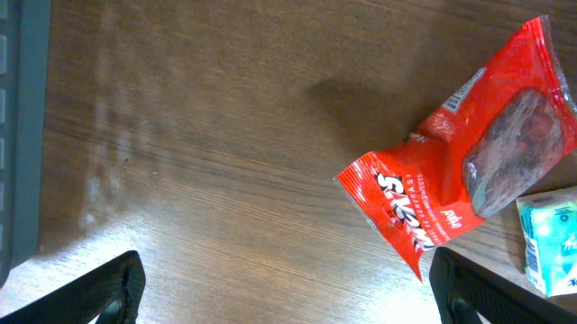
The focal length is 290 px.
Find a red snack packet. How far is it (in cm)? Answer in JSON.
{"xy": [429, 185], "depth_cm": 18.1}
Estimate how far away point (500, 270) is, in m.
0.245
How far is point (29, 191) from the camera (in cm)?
26.4
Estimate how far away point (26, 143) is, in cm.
24.7
